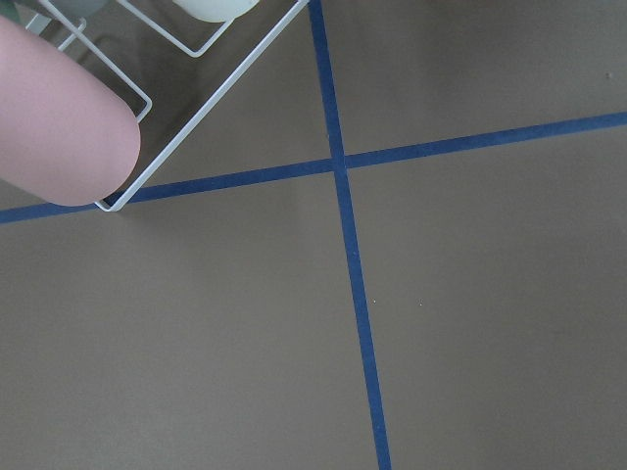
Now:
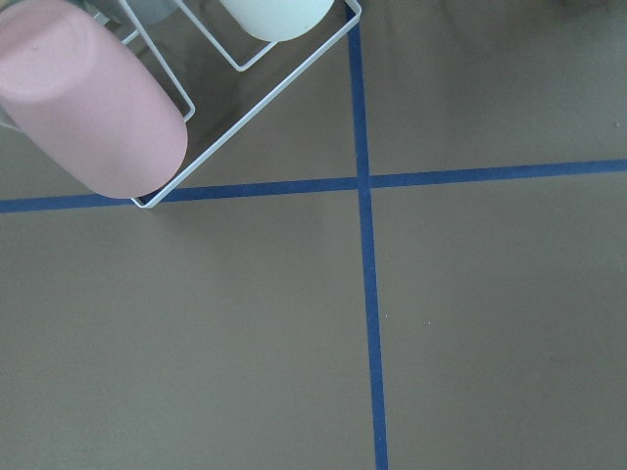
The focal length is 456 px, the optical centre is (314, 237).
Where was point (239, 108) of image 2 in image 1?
[199, 95]
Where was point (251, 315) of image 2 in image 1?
[233, 313]
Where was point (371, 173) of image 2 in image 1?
[346, 153]
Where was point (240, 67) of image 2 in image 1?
[195, 52]
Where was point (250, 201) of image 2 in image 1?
[220, 194]
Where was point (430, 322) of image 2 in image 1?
[421, 304]
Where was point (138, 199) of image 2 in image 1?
[103, 201]
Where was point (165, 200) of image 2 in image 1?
[131, 200]
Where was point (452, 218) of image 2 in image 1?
[436, 193]
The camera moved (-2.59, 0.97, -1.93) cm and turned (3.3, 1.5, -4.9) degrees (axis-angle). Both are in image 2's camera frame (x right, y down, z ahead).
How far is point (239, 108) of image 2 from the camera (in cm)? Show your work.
Match in image 1: (199, 95)
Lens distortion: small
Without the rotation = (199, 95) rotated by (-3.3, -1.5, 4.9) degrees = (200, 113)
Parallax in x = 200 - 239 = -39 px
Pixels from centre = 200 - 314 = -114 px
Depth = (focal length * move right - pixels from centre * move ahead) / parallax = (456 * (-2.59) - (-114) * (-1.93)) / (-39) = (-1181.04 - 220.02) / (-39) = -1401.06 / (-39) = 35.9 cm
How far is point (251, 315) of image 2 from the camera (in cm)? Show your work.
Match in image 1: (233, 313)
Lens distortion: small
Without the rotation = (233, 313) rotated by (-3.3, -1.5, 4.9) degrees = (212, 333)
Parallax in x = 212 - 251 = -39 px
Pixels from centre = 212 - 314 = -102 px
Depth = (focal length * move right - pixels from centre * move ahead) / parallax = (456 * (-2.59) - (-102) * (-1.93)) / (-39) = (-1181.04 - 196.86) / (-39) = -1377.9 / (-39) = 35.3 cm
